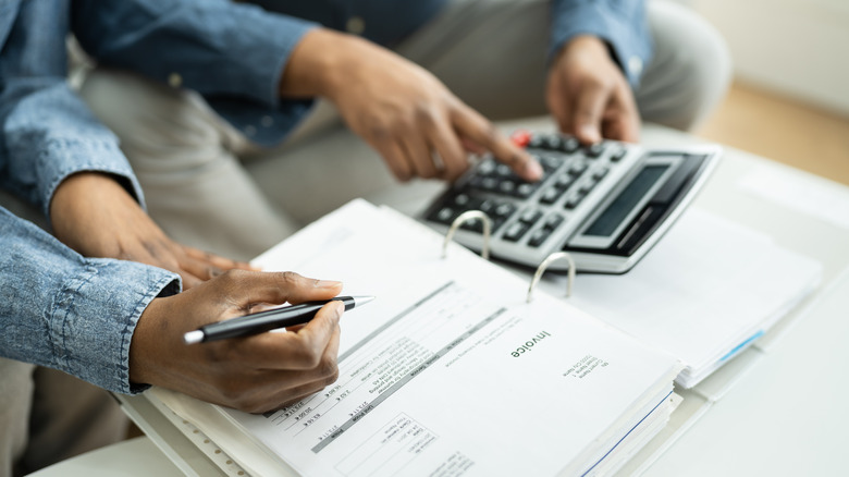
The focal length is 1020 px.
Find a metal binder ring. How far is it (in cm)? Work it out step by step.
Pixel: (546, 265)
Edge pixels: (528, 288), (571, 259)
Apparent size = √((571 - 528)² + (288 - 259)²) = 52 px
Real size ≈ 3.2 cm
Distance = focal length × real size / apparent size = 1020 × 3.2 / 52 = 62.8 cm
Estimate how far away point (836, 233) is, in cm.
76.0
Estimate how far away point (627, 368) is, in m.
0.568
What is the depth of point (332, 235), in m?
0.675
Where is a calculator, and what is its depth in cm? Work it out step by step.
Pixel: (576, 202)
Edge pixels: (421, 219), (704, 182)
Apparent size = √((704 - 421)² + (219 - 182)²) = 285 px
Real size ≈ 20.1 cm
Distance = focal length × real size / apparent size = 1020 × 20.1 / 285 = 71.9 cm
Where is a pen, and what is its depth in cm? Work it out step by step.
Pixel: (268, 320)
Edge pixels: (183, 340), (372, 296)
Apparent size = √((372 - 183)² + (340 - 296)²) = 194 px
Real size ≈ 10.1 cm
Distance = focal length × real size / apparent size = 1020 × 10.1 / 194 = 53.1 cm
